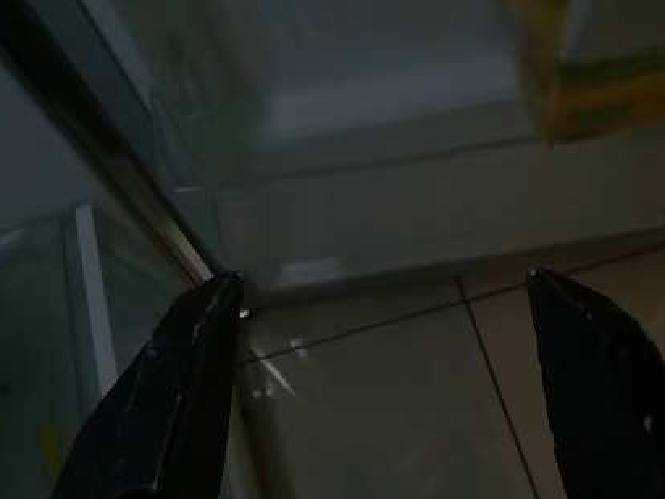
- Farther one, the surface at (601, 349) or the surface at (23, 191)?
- The surface at (23, 191).
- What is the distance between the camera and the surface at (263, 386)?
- 67.4 centimetres.
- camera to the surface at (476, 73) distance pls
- 34.2 centimetres.
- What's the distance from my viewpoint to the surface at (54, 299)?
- 37.9 centimetres.
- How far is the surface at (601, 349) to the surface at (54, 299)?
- 35.3 centimetres.
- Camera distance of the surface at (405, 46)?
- 33.1 centimetres.
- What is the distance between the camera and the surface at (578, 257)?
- 69.3 centimetres.
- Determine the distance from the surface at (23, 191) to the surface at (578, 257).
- 54.7 centimetres.
